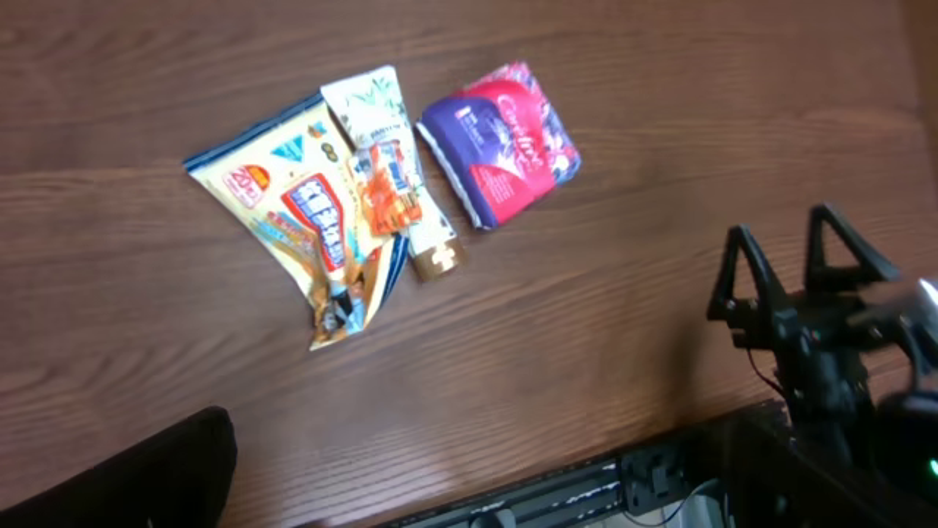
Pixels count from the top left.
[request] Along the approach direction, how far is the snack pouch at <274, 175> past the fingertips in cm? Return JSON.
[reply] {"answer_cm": 33.2}
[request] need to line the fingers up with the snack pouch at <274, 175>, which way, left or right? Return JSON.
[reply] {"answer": "left"}
